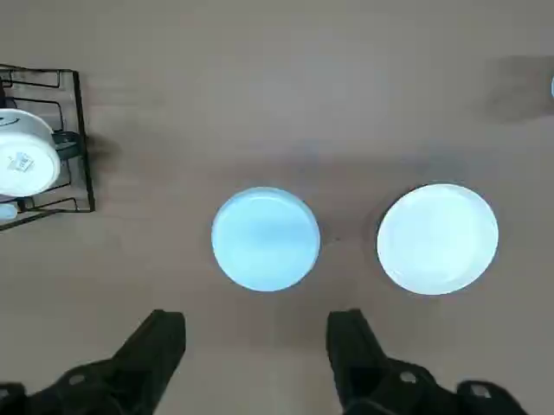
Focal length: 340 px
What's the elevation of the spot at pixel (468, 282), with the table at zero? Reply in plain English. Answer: Relative to the table, the height of the spot at pixel (468, 282) is 0.015 metres.
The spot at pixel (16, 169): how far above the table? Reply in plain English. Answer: Measured up from the table, the spot at pixel (16, 169) is at 0.146 metres.
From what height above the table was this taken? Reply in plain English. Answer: The camera is 0.536 metres above the table.
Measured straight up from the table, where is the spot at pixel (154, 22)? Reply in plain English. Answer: Measured up from the table, the spot at pixel (154, 22) is at 0.000 metres.
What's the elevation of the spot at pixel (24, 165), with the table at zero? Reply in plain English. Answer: Relative to the table, the height of the spot at pixel (24, 165) is 0.142 metres.
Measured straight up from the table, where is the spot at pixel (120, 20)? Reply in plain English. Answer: Relative to the table, the height of the spot at pixel (120, 20) is 0.000 metres.
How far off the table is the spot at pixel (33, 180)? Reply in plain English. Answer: Relative to the table, the height of the spot at pixel (33, 180) is 0.135 metres.
